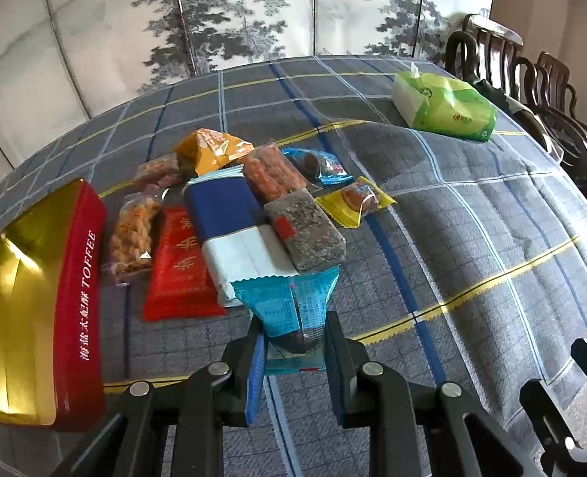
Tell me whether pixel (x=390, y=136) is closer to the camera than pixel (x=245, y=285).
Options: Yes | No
No
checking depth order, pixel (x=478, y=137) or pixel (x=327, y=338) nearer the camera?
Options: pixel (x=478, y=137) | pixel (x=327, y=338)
pixel (x=327, y=338)
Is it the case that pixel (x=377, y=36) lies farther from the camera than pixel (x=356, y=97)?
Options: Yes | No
Yes
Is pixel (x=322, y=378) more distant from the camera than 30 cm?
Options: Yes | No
No
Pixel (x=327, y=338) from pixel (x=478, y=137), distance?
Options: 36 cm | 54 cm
36 cm
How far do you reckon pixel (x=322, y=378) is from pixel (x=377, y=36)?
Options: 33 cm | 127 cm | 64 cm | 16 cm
127 cm
